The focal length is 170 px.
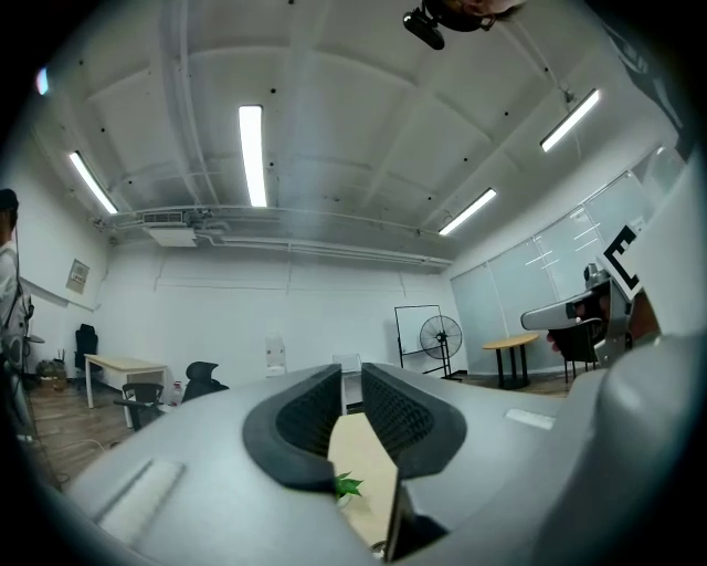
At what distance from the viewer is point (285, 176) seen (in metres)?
2.36

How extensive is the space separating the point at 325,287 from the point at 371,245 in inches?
55.91

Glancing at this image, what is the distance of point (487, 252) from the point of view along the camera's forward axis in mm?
2953

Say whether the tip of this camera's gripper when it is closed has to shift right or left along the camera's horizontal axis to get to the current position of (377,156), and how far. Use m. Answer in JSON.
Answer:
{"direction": "right", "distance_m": 0.372}

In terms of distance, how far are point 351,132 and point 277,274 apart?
2.52 meters

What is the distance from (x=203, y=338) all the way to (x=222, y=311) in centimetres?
53.1

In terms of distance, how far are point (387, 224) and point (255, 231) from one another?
2589mm

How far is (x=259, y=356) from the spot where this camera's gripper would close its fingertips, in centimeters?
276.0

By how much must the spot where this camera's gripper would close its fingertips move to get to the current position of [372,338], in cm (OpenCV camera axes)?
(36.3, 99.8, 285.0)

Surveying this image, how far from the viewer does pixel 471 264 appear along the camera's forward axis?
335.3 cm

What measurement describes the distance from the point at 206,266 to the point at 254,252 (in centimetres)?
92.1

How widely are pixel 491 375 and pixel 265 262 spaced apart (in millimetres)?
4967

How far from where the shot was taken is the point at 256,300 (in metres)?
2.50

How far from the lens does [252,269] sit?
2659 mm

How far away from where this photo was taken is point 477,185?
254.4cm

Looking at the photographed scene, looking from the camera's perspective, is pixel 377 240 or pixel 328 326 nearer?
pixel 328 326

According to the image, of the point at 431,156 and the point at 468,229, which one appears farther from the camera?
the point at 468,229

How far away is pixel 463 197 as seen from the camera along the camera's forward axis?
9.418ft

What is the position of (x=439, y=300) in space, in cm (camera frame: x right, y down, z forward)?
(219.2, 46.5, 393.3)

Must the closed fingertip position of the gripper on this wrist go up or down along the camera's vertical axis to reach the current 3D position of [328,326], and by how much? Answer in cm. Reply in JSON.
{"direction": "down", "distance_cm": 71.2}

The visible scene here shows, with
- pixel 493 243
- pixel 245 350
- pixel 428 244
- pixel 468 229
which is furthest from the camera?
pixel 428 244

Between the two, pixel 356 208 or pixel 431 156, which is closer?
pixel 431 156

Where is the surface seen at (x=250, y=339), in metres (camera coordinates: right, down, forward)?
(-1.573, 0.894, 2.249)

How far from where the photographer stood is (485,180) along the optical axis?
2409 mm

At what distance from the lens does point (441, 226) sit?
3.70 meters

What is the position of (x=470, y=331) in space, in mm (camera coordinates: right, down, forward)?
(2698, 1135, 3288)

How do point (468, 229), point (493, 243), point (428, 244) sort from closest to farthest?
1. point (493, 243)
2. point (468, 229)
3. point (428, 244)
